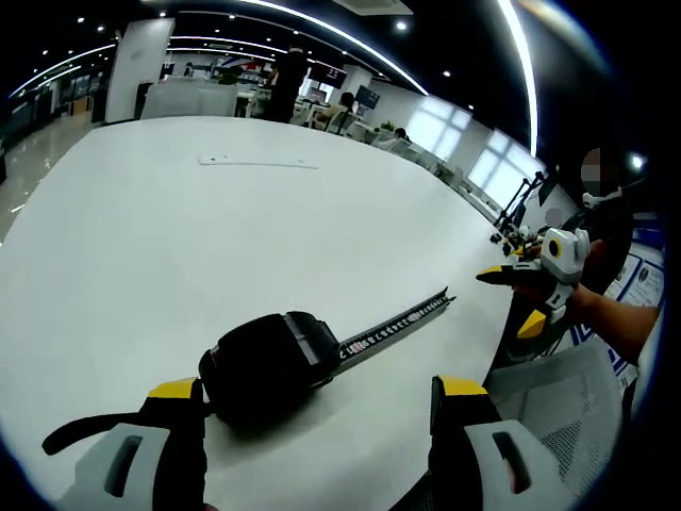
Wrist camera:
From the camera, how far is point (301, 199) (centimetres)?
39.0 centimetres
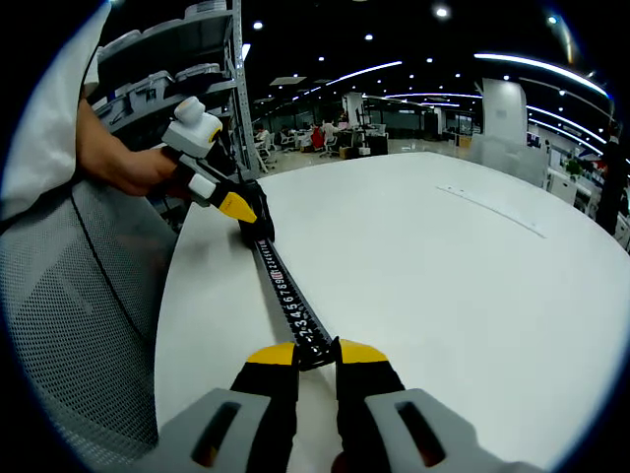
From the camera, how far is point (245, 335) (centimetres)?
16.3 centimetres
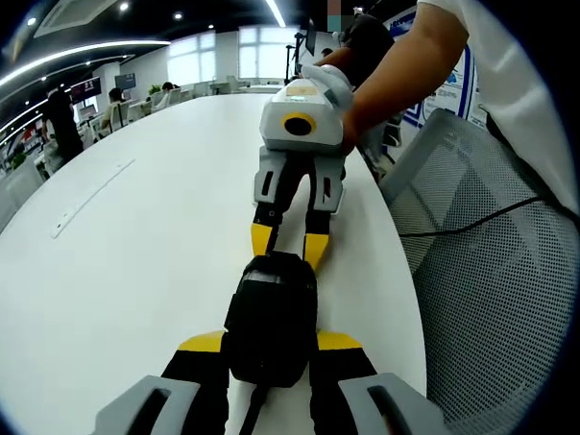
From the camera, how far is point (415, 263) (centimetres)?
23.6 centimetres
